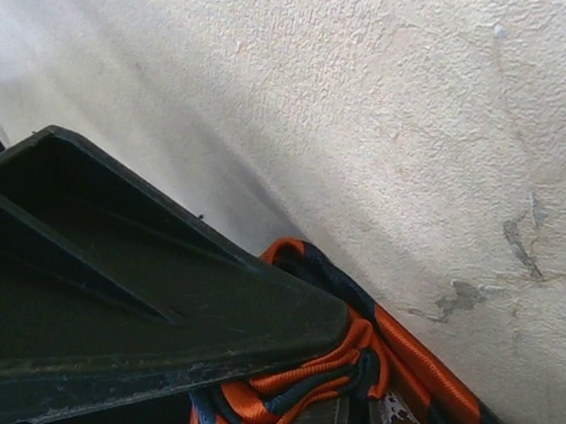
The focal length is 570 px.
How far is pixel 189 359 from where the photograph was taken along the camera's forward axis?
0.12 meters

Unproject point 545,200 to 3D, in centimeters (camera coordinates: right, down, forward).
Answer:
(4.1, -0.2, 8.5)

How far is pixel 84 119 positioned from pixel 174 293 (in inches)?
6.02

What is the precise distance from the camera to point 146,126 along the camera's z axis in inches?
8.05

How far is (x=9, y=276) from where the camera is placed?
12.4cm

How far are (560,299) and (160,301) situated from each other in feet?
0.26

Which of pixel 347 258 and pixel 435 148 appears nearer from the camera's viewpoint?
pixel 435 148

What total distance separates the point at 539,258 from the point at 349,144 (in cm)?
4.6

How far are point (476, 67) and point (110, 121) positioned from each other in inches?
6.83

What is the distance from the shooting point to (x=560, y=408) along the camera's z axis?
3.97 inches

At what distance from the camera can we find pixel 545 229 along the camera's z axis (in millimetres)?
87

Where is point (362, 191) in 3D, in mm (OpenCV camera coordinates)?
(17, -4, 122)

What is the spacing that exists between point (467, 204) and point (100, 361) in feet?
0.24

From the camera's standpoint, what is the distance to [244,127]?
0.15 meters

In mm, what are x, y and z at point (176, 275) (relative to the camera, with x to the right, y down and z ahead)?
(-23, 14, 130)

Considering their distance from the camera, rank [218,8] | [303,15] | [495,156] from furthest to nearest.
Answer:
[218,8] → [303,15] → [495,156]

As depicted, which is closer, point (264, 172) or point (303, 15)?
point (303, 15)

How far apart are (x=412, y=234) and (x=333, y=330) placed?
0.095 feet

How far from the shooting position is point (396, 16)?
0.311 feet

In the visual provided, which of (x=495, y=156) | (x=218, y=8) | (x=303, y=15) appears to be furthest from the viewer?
(x=218, y=8)

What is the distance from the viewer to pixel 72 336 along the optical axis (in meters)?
0.12

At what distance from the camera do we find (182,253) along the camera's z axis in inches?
5.31

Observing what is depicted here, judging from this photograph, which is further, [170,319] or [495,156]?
[170,319]
